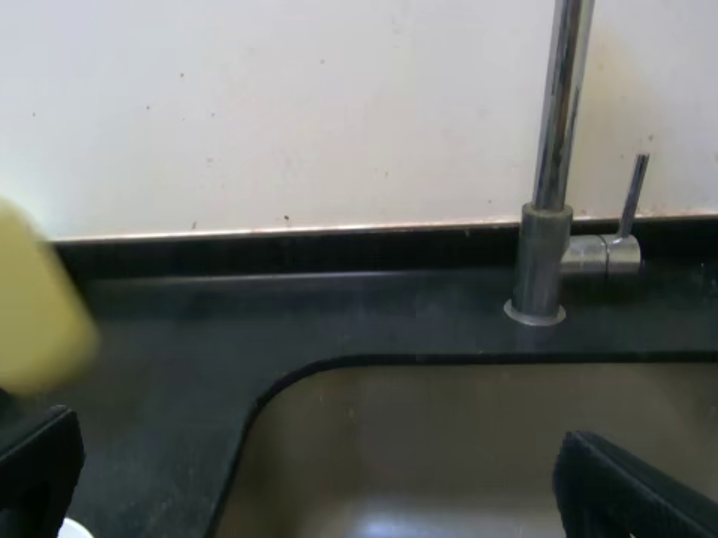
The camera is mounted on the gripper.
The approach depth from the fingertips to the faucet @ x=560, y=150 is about 31.1 centimeters.
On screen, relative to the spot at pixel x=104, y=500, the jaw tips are higher.
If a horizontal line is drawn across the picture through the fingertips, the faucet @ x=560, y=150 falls above it.
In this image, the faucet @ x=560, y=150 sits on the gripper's right.
